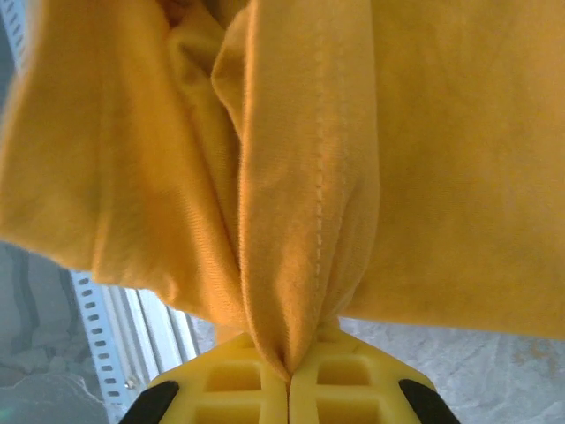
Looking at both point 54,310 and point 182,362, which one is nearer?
point 182,362

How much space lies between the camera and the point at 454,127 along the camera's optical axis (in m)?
0.134

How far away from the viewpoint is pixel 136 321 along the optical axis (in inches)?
10.47

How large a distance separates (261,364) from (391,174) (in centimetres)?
9.7

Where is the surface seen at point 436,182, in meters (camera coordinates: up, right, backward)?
(0.012, 0.060, -0.135)

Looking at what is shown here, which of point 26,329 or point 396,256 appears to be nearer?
point 396,256

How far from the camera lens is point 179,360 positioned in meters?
0.246

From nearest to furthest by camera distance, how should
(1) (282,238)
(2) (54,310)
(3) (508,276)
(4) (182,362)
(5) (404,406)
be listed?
1. (5) (404,406)
2. (1) (282,238)
3. (3) (508,276)
4. (4) (182,362)
5. (2) (54,310)

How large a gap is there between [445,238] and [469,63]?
6.8cm

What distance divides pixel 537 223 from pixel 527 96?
47 millimetres

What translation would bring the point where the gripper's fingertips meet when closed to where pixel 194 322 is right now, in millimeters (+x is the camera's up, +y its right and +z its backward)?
(-40, -62, -140)

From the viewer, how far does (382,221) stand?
0.462 feet

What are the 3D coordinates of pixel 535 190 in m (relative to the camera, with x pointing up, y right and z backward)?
(0.008, 0.092, -0.125)

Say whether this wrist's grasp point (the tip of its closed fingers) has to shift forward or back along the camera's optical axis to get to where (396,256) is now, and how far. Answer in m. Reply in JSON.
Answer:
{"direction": "forward", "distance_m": 0.046}

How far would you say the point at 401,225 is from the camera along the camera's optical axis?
0.139 meters

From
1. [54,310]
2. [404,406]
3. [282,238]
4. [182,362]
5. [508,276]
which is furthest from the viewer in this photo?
[54,310]

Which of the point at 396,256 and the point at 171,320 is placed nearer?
the point at 396,256

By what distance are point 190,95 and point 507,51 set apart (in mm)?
119

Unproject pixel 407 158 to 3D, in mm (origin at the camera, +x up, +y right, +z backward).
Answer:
(22, 50, -139)

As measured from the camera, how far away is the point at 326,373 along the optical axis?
0.071 meters

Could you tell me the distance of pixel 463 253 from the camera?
0.435 feet

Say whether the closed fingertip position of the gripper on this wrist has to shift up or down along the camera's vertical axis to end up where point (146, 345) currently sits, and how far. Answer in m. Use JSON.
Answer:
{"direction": "down", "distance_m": 0.067}

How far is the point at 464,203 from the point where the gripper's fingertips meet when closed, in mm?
88

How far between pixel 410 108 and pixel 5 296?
45.6 cm

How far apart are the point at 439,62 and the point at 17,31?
14.64 inches

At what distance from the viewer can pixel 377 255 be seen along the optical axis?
14.1 cm

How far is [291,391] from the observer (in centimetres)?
6.1
